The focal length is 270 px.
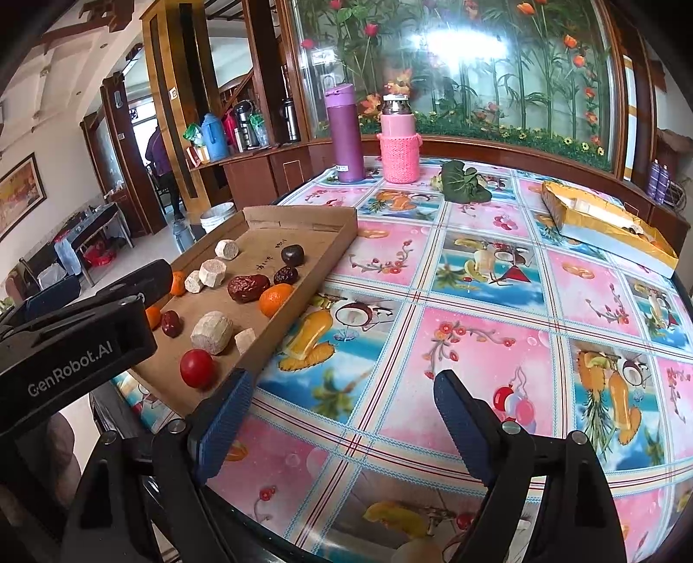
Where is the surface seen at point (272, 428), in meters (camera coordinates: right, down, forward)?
(-0.049, 0.090, 0.166)

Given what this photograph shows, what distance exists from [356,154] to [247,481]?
57.5 cm

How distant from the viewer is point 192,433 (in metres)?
0.065

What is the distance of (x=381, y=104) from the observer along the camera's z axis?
1104 mm

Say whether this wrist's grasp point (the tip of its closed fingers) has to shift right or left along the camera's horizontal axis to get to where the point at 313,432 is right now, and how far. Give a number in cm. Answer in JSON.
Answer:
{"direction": "left", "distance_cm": 2.0}

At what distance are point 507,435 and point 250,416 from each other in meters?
0.168

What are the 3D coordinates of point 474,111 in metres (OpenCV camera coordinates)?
(0.667, -0.943, 0.972)

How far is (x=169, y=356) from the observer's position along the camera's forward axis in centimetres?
22.4

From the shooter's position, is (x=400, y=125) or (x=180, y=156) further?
(x=180, y=156)

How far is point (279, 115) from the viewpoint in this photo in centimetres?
136.0

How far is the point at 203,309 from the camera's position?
0.886 ft

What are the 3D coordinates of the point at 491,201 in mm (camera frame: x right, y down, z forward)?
(268, -175, 402)

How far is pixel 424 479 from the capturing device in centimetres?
12.6

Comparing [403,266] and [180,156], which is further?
[180,156]

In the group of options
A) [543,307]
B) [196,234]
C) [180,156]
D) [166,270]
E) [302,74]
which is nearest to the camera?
[166,270]

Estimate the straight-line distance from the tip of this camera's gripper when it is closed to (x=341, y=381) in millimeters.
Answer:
65

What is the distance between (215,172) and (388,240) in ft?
6.980

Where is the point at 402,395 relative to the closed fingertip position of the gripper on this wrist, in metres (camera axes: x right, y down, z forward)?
(0.040, 0.031, 0.044)

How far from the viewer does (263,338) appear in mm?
190

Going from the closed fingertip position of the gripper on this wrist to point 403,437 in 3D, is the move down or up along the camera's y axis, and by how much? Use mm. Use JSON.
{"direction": "down", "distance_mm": 52}

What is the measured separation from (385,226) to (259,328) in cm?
22.3

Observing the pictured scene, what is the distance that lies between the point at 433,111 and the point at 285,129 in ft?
3.039

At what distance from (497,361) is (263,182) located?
163.9cm

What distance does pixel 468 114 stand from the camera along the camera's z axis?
0.996 m

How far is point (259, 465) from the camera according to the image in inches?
5.66

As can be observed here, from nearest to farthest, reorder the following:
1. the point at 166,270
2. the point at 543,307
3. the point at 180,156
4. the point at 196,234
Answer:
1. the point at 166,270
2. the point at 543,307
3. the point at 180,156
4. the point at 196,234

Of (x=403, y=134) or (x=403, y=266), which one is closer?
(x=403, y=266)
